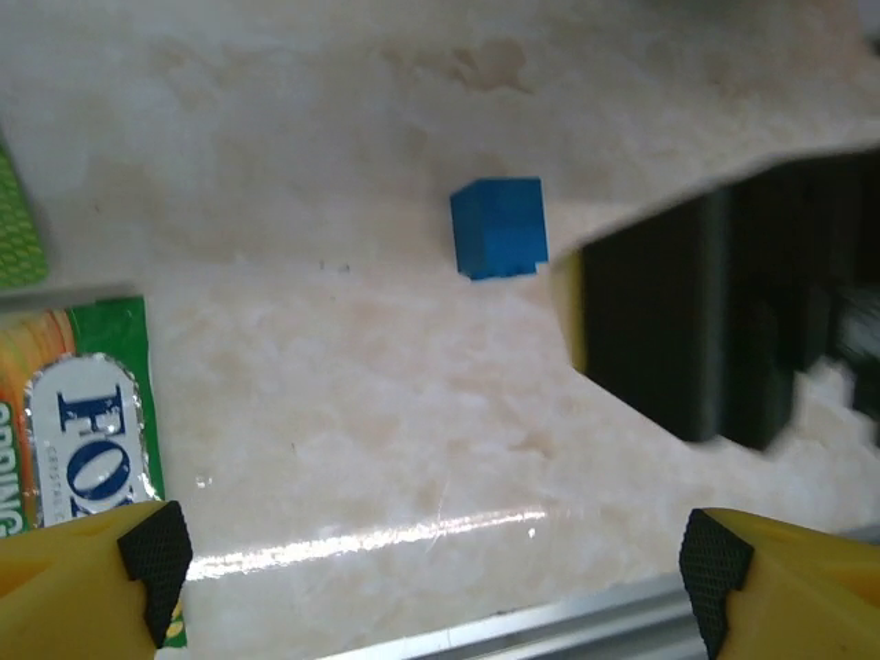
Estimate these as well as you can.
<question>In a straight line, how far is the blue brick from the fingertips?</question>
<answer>The fingertips are 16.5 cm from the blue brick.</answer>
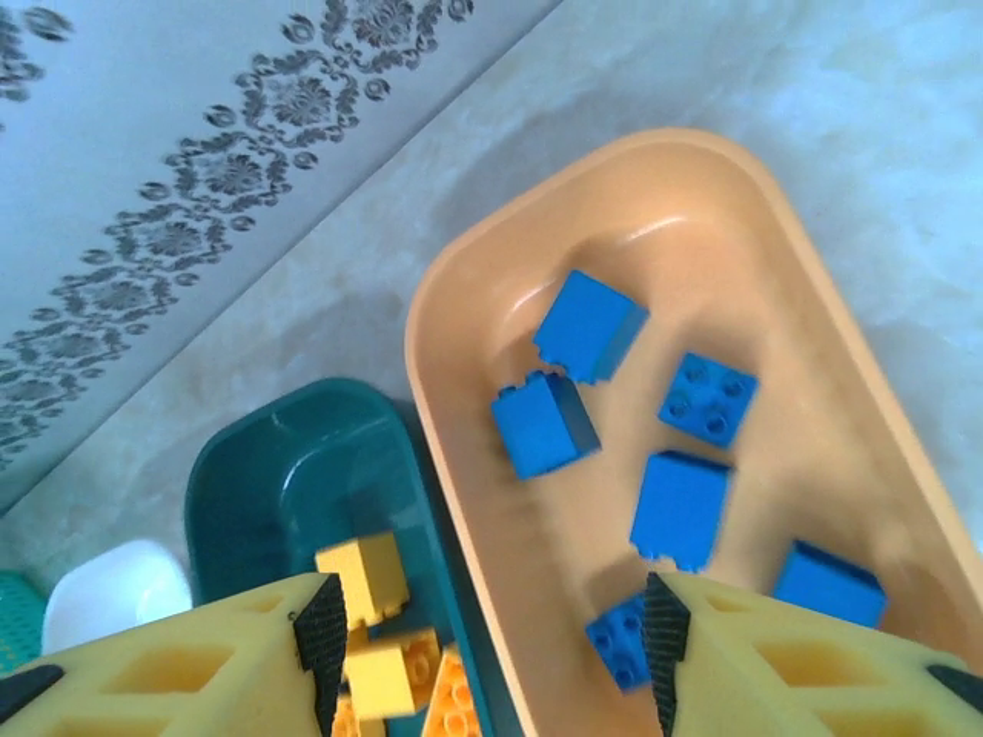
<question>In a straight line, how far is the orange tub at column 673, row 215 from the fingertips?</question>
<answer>The fingertips are 22.7 cm from the orange tub.</answer>
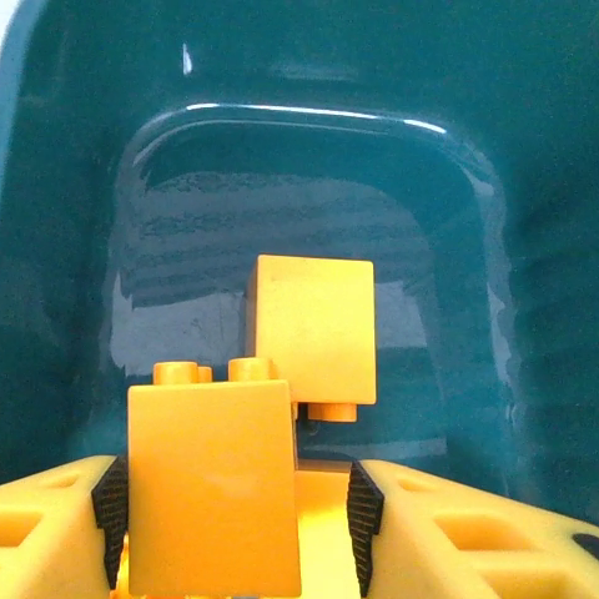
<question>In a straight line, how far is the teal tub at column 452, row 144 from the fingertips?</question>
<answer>The fingertips are 14.4 cm from the teal tub.</answer>
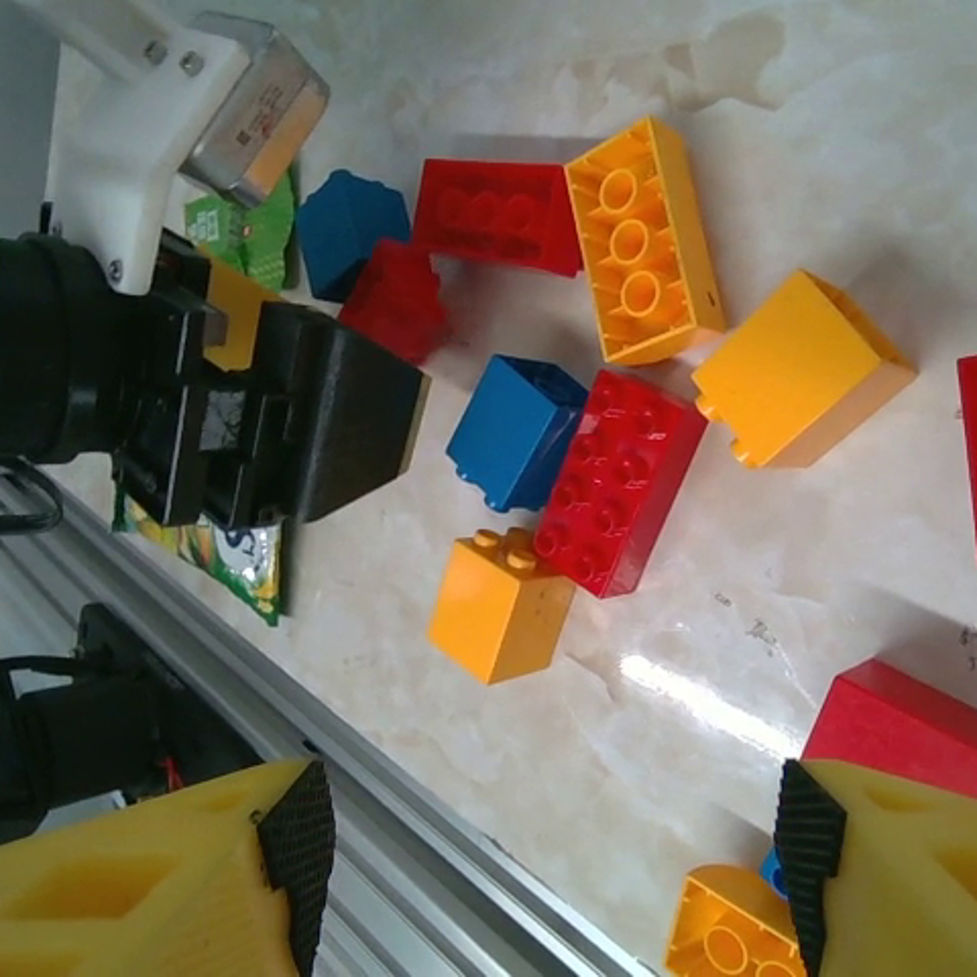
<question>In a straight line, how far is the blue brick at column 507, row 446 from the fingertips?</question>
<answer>The fingertips are 16.5 cm from the blue brick at column 507, row 446.</answer>
